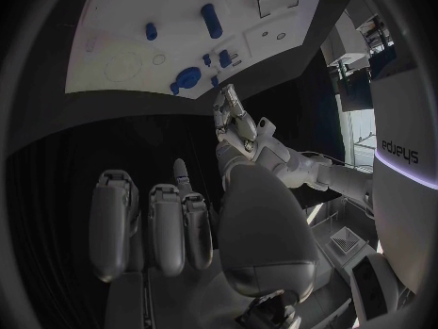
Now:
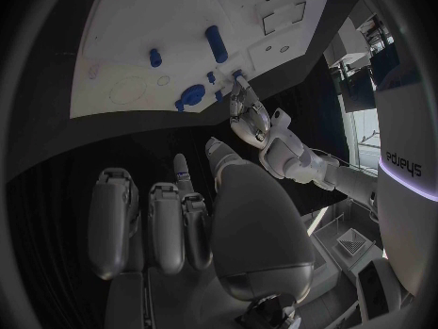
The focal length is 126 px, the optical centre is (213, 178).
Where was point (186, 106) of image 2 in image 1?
[181, 90]
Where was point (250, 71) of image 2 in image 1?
[246, 57]
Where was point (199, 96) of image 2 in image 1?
[194, 79]
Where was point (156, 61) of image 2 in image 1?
[152, 34]
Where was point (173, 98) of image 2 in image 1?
[169, 80]
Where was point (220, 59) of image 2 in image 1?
[215, 35]
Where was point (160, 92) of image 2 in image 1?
[155, 72]
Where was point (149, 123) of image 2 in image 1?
[144, 107]
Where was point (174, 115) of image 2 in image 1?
[169, 99]
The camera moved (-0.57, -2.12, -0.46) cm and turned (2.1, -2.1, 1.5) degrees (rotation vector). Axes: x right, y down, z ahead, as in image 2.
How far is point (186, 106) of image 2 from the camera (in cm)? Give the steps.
Match in image 1: (181, 90)
Lens distortion: too large to triangulate
Estimated depth ≈ 33.7 cm
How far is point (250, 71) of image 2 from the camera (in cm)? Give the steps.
Match in image 1: (246, 57)
Lens distortion: too large to triangulate
Estimated depth ≈ 27.2 cm
